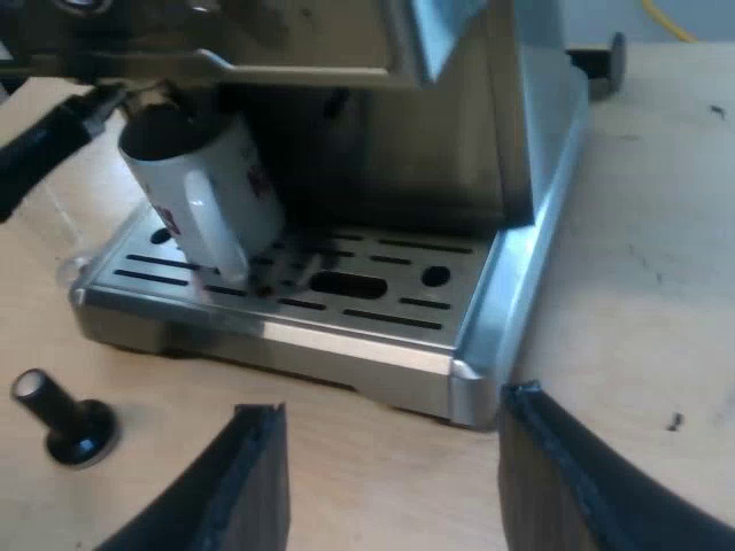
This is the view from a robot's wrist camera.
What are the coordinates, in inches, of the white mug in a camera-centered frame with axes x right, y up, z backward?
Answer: (-4.2, 2.6, -16.9)
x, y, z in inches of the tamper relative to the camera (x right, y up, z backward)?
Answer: (-7.7, -3.9, -18.6)
